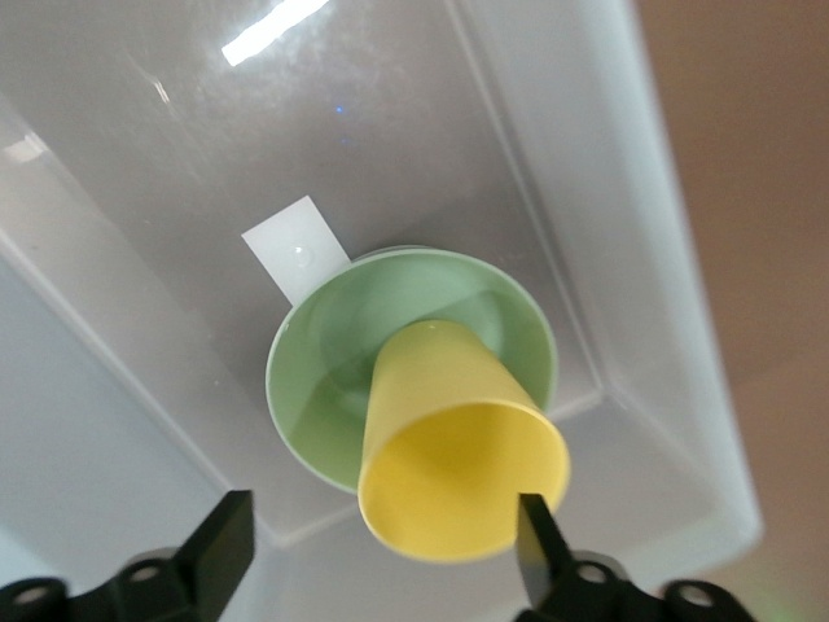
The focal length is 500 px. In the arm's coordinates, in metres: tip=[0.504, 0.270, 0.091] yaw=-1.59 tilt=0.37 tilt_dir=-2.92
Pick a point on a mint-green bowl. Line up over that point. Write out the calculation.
Mint-green bowl: at (325, 376)
Where the gripper would land: (380, 392)
Error right in the picture ≈ -0.027 m
Error up in the picture ≈ -0.008 m, after correcting for the viewing angle (in raw pixels, the point is above the landing spot)
Picture right, in the arm's axes = (cos(yaw), sin(yaw)) = (cos(-1.59), sin(-1.59)) = (-0.019, -1.000)
Picture up, in the arm's axes = (-sin(yaw), cos(yaw)) = (1.000, -0.019)
Move = error right × picture right + error up × picture up = -0.027 × (-0.019, -1.000) + (-0.008) × (1.000, -0.019) = (-0.007, 0.027) m
New position = tip + move = (0.504, 0.270) + (-0.007, 0.027) = (0.497, 0.297) m
Distance to move = √((-0.007)² + 0.027²) = 0.028 m
Lined up before moving (within 0.02 m)? 0.028 ≥ 0.02, so no
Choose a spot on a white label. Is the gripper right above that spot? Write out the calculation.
White label: at (299, 253)
Where the gripper would land: (380, 392)
Error right in the picture ≈ -0.033 m
Error up in the picture ≈ 0.055 m
Picture right, in the arm's axes = (cos(yaw), sin(yaw)) = (cos(-1.59), sin(-1.59)) = (-0.019, -1.000)
Picture up, in the arm's axes = (-sin(yaw), cos(yaw)) = (1.000, -0.019)
Move = error right × picture right + error up × picture up = -0.033 × (-0.019, -1.000) + 0.055 × (1.000, -0.019) = (0.056, 0.032) m
New position = tip + move = (0.504, 0.270) + (0.056, 0.032) = (0.560, 0.302) m
Distance to move = √(0.056² + 0.032²) = 0.064 m
Lined up (within 0.02 m)? 0.064 ≥ 0.02, so no
